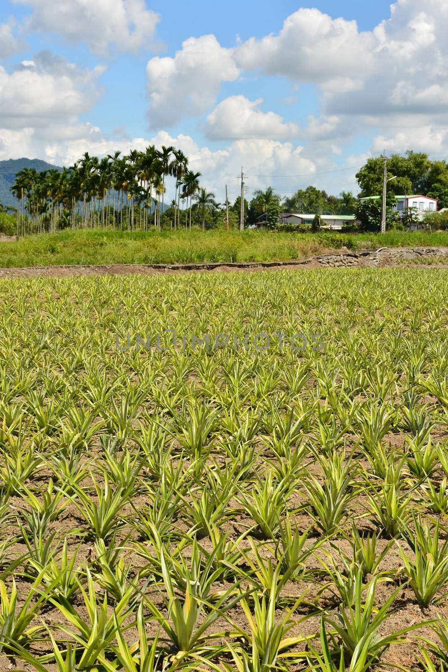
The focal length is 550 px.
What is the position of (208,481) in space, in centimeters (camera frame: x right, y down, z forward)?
(-10, 90, 340)

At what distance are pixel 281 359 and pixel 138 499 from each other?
147 inches

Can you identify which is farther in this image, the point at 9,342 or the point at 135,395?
the point at 9,342

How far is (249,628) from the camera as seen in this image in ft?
7.42

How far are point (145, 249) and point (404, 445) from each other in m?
21.4

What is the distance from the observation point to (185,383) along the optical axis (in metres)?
5.27

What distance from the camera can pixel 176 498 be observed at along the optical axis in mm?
2906

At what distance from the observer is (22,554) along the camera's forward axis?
9.06ft

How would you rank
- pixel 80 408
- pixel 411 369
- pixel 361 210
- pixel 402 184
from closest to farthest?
pixel 80 408 → pixel 411 369 → pixel 361 210 → pixel 402 184

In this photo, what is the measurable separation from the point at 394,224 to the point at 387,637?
1946 inches

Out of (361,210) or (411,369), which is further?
(361,210)

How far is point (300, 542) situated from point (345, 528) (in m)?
0.56

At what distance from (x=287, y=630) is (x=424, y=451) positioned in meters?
2.13

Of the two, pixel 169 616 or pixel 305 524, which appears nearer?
pixel 169 616

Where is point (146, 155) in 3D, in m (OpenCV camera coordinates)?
(-6.77, -15.86, 48.67)

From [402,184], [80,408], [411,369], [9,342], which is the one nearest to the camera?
[80,408]

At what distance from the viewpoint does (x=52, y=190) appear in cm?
6685

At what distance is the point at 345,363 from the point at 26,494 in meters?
3.75

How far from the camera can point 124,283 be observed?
13.3 meters

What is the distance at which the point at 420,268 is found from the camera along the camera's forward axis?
79.6 feet

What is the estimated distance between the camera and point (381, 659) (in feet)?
6.91

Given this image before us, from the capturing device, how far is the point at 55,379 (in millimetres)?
5368

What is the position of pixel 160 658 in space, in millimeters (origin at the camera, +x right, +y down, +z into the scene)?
(-239, 1211, 2074)
